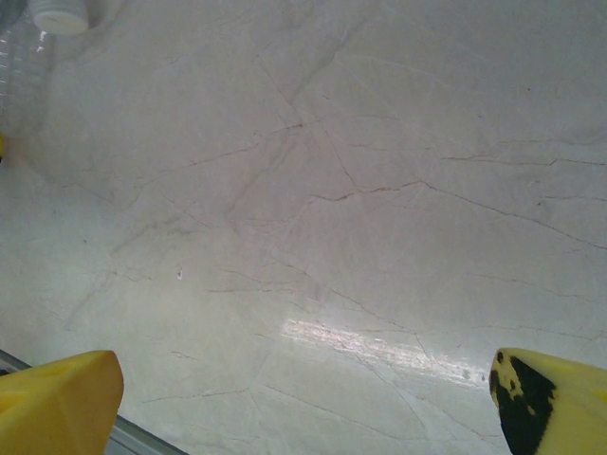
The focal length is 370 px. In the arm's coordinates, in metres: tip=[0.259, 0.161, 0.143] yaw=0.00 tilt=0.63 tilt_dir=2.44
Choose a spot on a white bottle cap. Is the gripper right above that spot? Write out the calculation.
White bottle cap: at (59, 14)
Spot straight below the gripper: (419, 276)
Offset right in the image: about -0.265 m
Offset up in the image: about 0.189 m
Image right, in the arm's axes = (cos(yaw), sin(yaw)) = (cos(0.00), sin(0.00)) = (1.000, 0.000)
Image up, in the arm's axes = (-sin(yaw), cos(yaw)) = (0.000, 1.000)
Move = offset right * image right + offset up * image up = -0.265 * (1.000, 0.000) + 0.189 * (0.000, 1.000) = (-0.265, 0.189) m
New position = tip + move = (0.259, 0.161) + (-0.265, 0.189) = (-0.006, 0.350) m
Length of the move = sqrt((-0.265)^2 + 0.189^2) = 0.325 m
Lined up (within 0.02 m)? 0.325 >= 0.02, so no
